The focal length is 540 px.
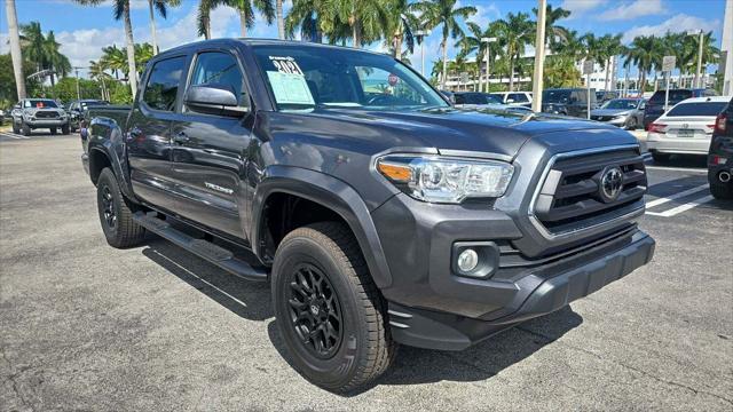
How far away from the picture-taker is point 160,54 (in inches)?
187

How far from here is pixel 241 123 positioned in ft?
10.6

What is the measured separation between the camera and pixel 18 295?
4305 mm

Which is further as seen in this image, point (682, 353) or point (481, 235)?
point (682, 353)

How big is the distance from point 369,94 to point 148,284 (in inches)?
97.4

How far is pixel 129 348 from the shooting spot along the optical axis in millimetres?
3354

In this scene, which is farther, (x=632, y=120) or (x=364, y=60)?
(x=632, y=120)

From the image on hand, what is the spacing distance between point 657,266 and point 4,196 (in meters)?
9.84

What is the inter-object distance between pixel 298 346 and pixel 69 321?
75.8 inches

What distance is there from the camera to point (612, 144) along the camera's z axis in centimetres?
278

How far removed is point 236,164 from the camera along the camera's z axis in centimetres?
324

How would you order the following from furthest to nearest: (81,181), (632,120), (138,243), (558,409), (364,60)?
(632,120) → (81,181) → (138,243) → (364,60) → (558,409)

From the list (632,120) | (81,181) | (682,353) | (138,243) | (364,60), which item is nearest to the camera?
(682,353)

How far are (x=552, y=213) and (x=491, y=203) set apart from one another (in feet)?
0.99

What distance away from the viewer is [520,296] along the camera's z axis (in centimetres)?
225

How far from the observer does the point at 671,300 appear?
406 cm

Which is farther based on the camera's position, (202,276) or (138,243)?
(138,243)

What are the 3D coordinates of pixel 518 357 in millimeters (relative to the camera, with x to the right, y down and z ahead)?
(900, 900, 3174)

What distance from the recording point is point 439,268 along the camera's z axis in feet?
7.25

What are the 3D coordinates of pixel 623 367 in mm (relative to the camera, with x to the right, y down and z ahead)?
(1461, 921, 3041)

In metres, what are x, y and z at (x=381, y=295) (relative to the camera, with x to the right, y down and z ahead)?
(0.07, 0.43, 2.56)

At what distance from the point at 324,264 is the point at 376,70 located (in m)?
1.96

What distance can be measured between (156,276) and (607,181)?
12.3 feet
